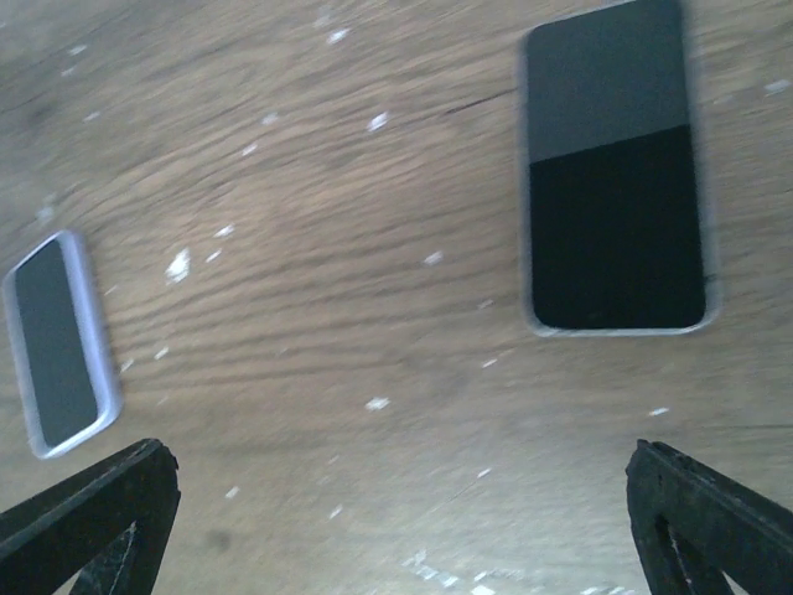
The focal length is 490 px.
Input: Q: how far are the fingertips from the phone located at 58,343? Reply in plain English.
Output: Estimated at 0.342 m.
